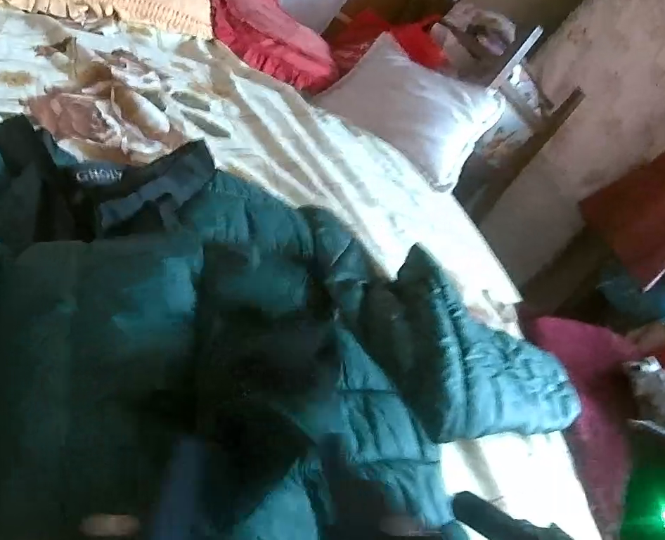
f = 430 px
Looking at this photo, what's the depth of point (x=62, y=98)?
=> 33.4 cm from the camera.
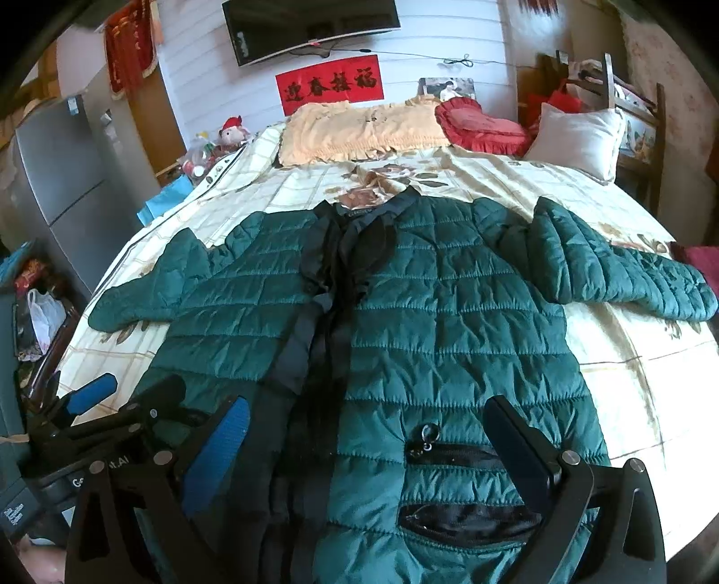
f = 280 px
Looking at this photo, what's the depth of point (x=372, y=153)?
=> 89.0 cm from the camera.
